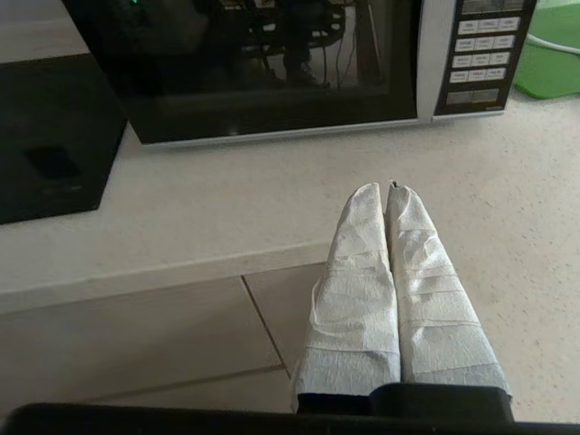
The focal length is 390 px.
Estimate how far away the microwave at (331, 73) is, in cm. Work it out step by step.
True size: about 50.3 cm
Edge pixels: (104, 73), (515, 73)
Apparent size = 515 - 104 = 411 px
Depth = focal length * true size / apparent size = 390 * 50.3 / 411 = 47.7 cm
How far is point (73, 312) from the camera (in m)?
0.470
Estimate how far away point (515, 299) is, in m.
0.400
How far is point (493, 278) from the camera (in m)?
0.416
